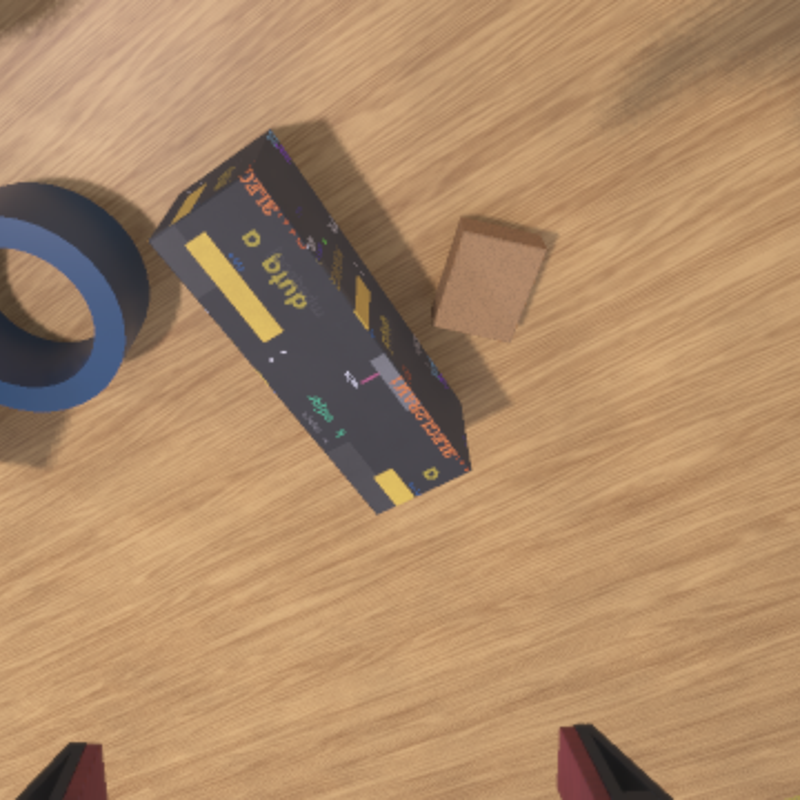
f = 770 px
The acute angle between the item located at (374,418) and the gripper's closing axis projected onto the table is 57°.
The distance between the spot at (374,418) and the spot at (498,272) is 9 cm.
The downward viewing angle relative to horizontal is 57°.
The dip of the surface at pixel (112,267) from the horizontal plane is 89°.
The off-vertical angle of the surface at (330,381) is 90°.
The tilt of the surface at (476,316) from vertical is 90°.
